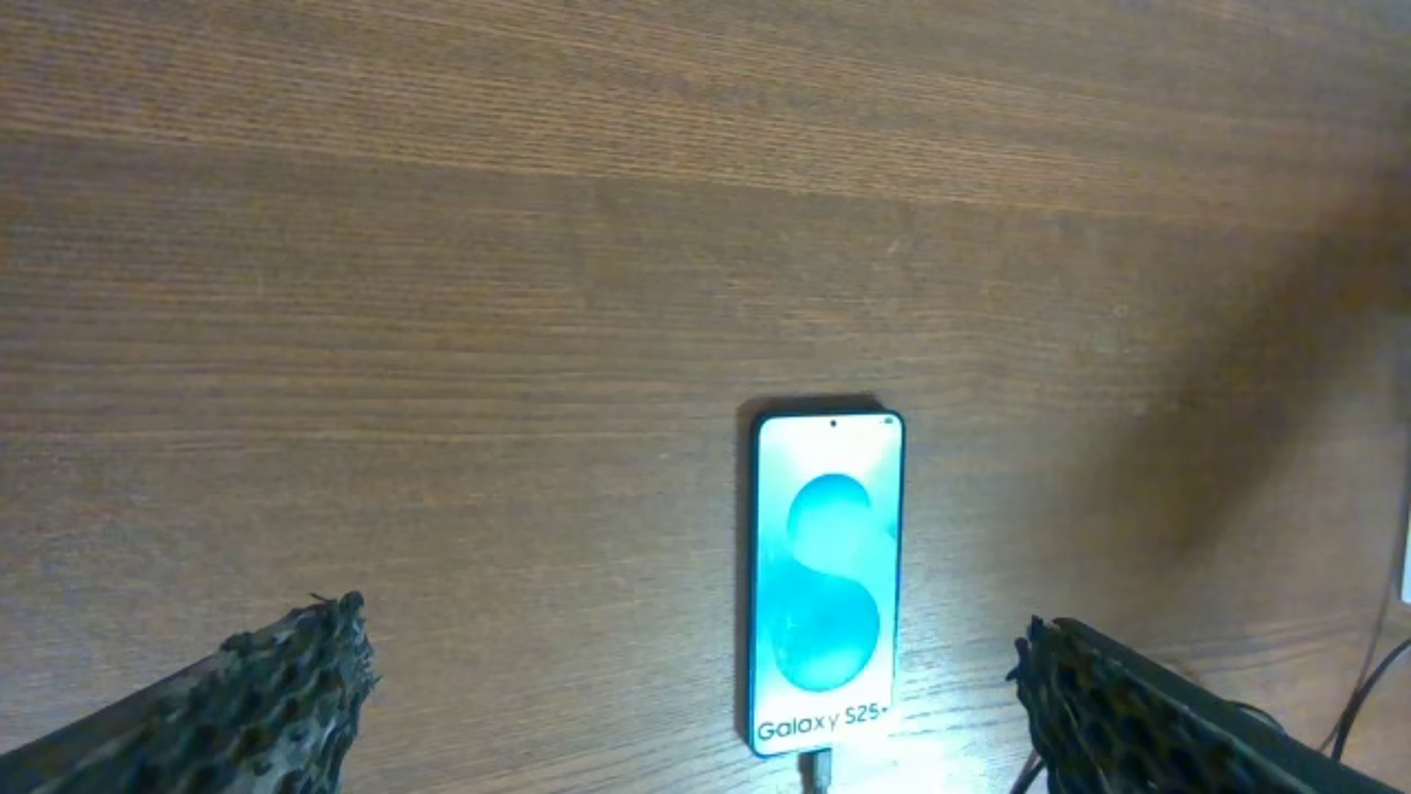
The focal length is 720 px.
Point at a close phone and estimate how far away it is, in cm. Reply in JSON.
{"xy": [825, 459], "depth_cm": 32.0}
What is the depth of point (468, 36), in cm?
26.6
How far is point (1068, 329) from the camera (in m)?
0.38
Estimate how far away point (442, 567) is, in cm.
27.8
